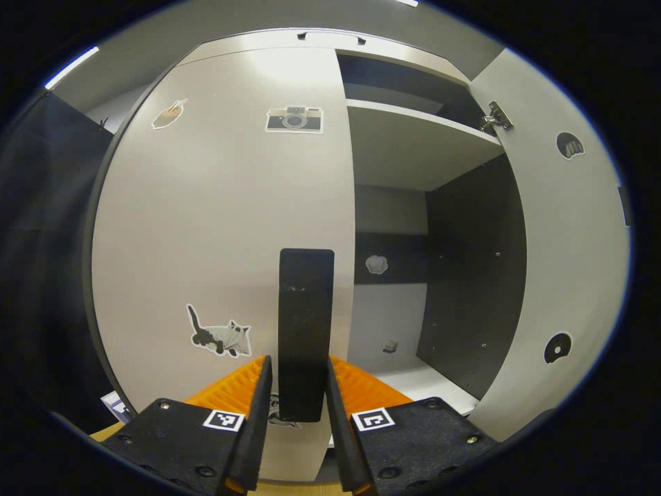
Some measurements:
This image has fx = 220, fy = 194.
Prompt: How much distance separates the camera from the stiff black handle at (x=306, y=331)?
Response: approx. 12.0cm

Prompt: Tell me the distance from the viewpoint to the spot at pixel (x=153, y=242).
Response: approx. 14.1cm

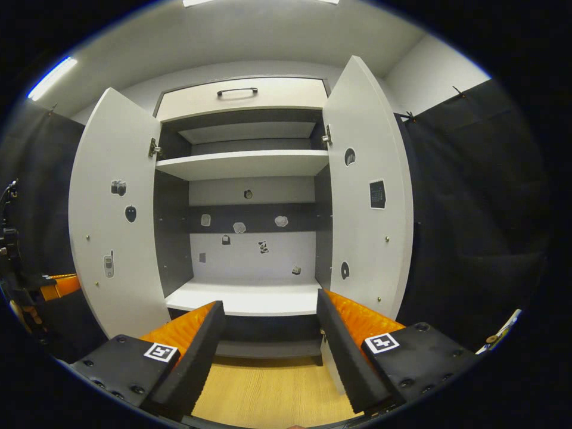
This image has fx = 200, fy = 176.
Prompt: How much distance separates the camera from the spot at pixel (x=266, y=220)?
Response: approx. 52.6cm

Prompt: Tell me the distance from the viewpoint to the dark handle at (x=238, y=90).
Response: approx. 29.9cm

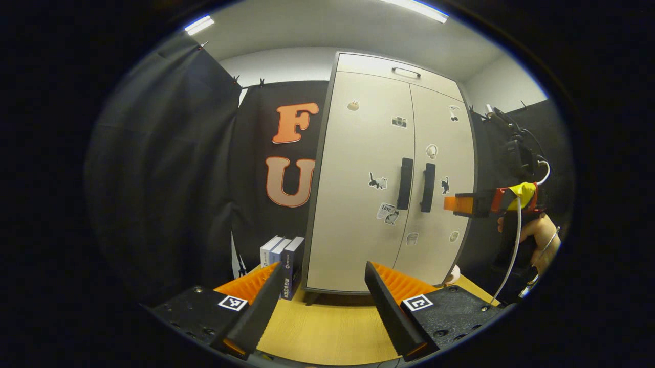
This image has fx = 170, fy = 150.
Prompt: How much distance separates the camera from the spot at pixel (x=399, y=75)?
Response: approx. 42.0cm

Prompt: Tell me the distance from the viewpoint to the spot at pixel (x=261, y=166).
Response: approx. 97.7cm

